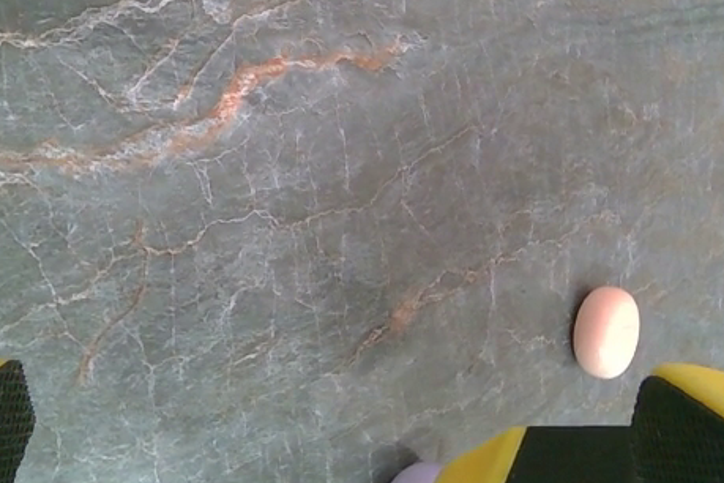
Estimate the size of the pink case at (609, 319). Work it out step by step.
Physical size ≈ 4.8 cm
Opposite edges: (595, 375), (617, 288)
Apparent size = sqrt((617 - 595)^2 + (375 - 288)^2) = 90 px
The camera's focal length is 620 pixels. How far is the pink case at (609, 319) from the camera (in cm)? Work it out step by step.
Depth = focal length * physical size / apparent size = 620 * 4.8 / 90 = 33.1 cm
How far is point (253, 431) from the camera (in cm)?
20.0
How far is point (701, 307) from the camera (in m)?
0.471
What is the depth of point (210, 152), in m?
0.186
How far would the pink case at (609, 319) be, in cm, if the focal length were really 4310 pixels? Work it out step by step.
Depth = focal length * physical size / apparent size = 4310 * 4.8 / 90 = 229.9 cm
